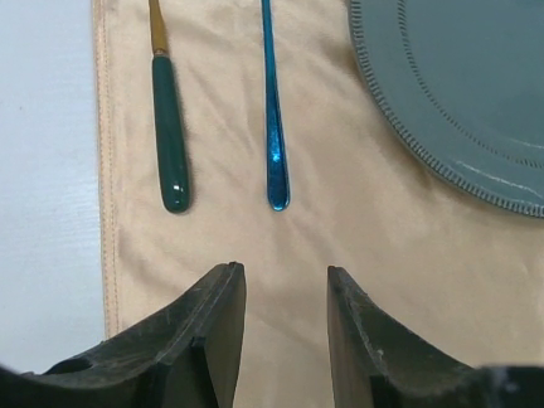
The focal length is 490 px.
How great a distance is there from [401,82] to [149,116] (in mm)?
131

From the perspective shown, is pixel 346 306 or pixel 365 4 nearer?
pixel 346 306

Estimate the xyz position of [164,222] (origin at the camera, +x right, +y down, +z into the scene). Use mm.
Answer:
(-55, 9, 255)

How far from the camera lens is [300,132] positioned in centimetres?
25.9

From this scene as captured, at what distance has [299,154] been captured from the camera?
0.258m

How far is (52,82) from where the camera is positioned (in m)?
0.267

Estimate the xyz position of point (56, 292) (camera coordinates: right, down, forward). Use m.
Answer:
(-0.109, 0.045, 0.254)

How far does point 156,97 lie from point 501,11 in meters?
0.189

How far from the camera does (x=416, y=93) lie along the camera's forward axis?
24.8 cm

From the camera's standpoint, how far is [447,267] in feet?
0.819

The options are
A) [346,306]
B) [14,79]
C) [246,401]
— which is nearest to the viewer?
[346,306]

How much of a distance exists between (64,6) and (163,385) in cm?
26.2

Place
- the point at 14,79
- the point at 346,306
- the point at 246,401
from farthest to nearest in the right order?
the point at 14,79
the point at 246,401
the point at 346,306

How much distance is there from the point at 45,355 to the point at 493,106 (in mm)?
262

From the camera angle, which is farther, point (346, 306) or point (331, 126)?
point (331, 126)

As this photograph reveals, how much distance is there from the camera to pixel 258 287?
9.88 inches

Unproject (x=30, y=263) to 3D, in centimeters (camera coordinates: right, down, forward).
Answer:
(-12.3, 3.1, 25.6)

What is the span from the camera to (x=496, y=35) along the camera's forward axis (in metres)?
0.258

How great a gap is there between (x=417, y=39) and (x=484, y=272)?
127mm

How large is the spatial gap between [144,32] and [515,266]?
0.758 ft

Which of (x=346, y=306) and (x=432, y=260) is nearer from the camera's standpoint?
(x=346, y=306)

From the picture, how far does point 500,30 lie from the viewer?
25.8cm

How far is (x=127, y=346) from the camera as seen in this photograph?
8.3cm
